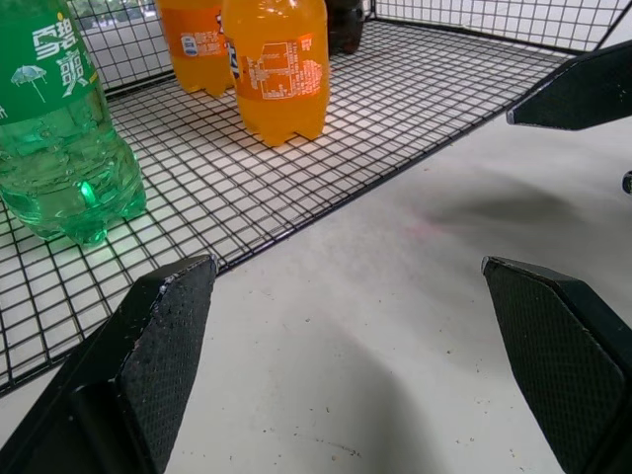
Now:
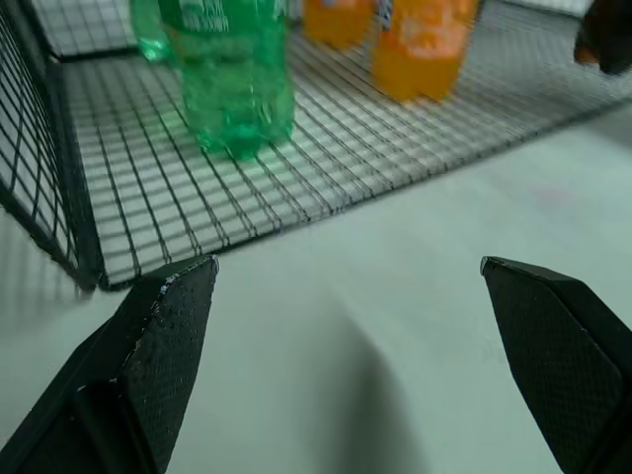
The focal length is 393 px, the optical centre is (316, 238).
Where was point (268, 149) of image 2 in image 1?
[120, 225]
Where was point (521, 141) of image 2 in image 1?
[395, 172]
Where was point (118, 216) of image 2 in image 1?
out of view
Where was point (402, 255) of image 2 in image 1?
[250, 338]
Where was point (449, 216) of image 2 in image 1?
[310, 277]
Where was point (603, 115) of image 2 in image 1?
[478, 129]
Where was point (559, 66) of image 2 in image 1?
[437, 83]
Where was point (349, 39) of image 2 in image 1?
[222, 84]
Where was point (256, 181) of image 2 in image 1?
[101, 268]
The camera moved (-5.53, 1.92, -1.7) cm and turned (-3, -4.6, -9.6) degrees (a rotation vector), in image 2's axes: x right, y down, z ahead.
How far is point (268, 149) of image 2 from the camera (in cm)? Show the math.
In image 1: (120, 225)
Lens distortion: small
Corrected for the turn = (120, 225) rotated by (3, 4.6, 9.6) degrees = (163, 176)
Disparity in x = 163 - 268 = -105 px
Pixels from centre = 163 - 316 = -153 px
Depth = (focal length * move right - pixels from centre * move ahead) / disparity = (393 * (-5.53) - (-153) * (-1.7)) / (-105) = (-2173.29 - 260.1) / (-105) = -2433.39 / (-105) = 23.2 cm
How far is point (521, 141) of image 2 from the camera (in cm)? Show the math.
In image 1: (395, 172)
Lens distortion: small
Corrected for the turn = (395, 172) rotated by (3, 4.6, 9.6) degrees = (441, 166)
Disparity in x = 441 - 521 = -80 px
Pixels from centre = 441 - 316 = 125 px
Depth = (focal length * move right - pixels from centre * move ahead) / disparity = (393 * (-5.53) - 125 * (-1.7)) / (-80) = (-2173.29 - (-212.5)) / (-80) = -1960.79 / (-80) = 24.5 cm
